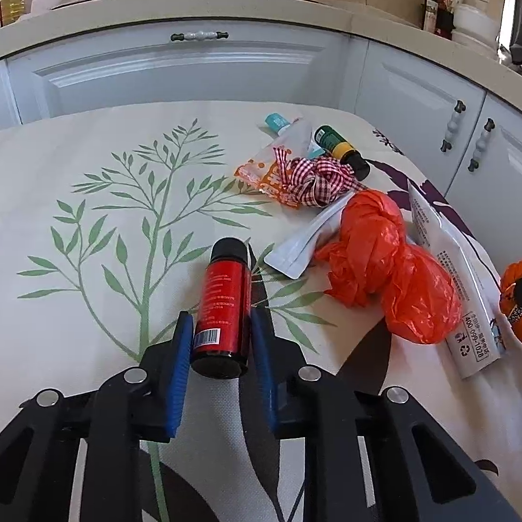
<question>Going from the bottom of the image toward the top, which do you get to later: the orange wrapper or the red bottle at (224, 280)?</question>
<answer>the orange wrapper</answer>
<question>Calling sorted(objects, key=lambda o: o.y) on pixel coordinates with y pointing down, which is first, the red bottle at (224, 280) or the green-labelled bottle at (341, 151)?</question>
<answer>the green-labelled bottle</answer>
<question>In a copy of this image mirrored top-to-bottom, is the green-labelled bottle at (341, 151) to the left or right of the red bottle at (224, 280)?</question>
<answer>right</answer>
